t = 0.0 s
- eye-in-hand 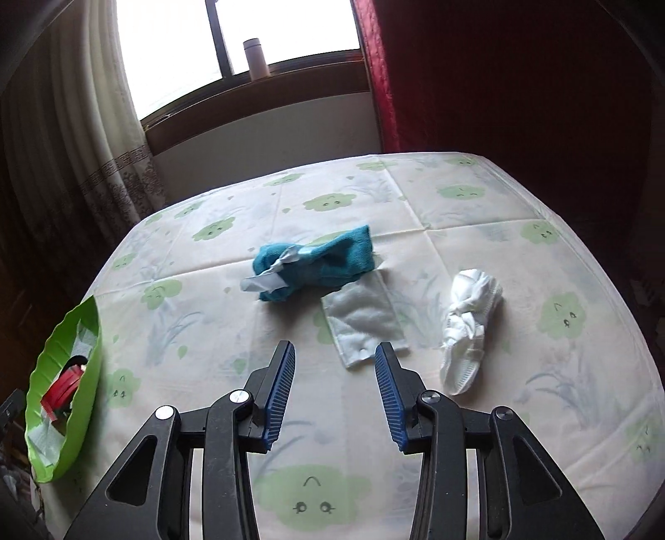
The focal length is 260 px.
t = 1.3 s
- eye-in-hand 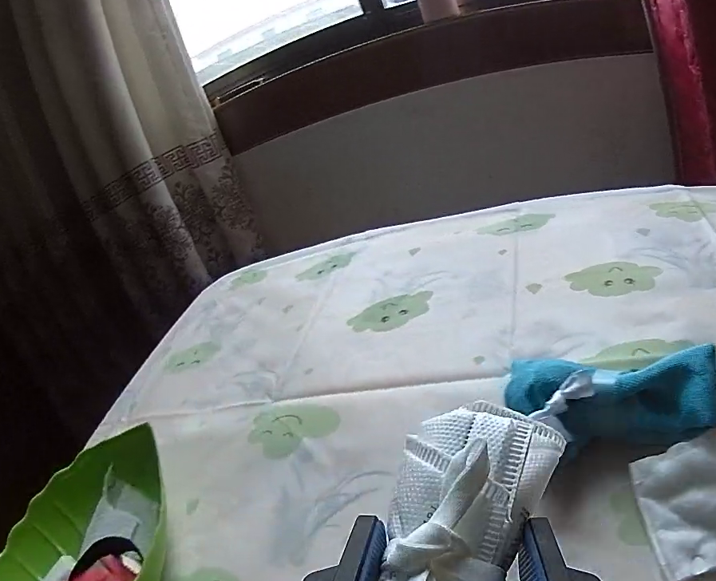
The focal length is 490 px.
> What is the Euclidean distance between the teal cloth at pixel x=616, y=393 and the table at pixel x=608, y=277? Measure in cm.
Around 16.1 centimetres
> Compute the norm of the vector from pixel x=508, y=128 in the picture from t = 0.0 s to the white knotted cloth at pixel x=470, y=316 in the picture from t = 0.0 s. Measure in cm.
Around 61.2 centimetres
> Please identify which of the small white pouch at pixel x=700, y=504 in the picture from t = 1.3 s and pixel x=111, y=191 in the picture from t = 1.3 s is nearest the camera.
The small white pouch at pixel x=700, y=504 in the picture from t = 1.3 s
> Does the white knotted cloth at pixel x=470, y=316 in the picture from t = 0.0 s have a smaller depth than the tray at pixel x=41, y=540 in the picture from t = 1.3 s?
Yes
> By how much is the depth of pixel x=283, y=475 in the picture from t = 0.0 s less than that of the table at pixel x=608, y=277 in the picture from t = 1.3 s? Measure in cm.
20.4 centimetres
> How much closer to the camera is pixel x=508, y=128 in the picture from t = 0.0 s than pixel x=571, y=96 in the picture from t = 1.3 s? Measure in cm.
29.1 centimetres
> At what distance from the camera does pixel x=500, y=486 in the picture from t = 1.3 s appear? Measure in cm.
Around 10.1 centimetres
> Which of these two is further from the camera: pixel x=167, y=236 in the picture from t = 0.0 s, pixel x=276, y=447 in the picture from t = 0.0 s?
Pixel x=167, y=236 in the picture from t = 0.0 s
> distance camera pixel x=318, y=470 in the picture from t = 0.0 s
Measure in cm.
Around 11.9 centimetres
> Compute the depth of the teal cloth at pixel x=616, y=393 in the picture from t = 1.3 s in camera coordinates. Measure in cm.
Around 18.6 centimetres
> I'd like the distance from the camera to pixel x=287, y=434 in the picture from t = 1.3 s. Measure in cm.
Around 30.3 centimetres
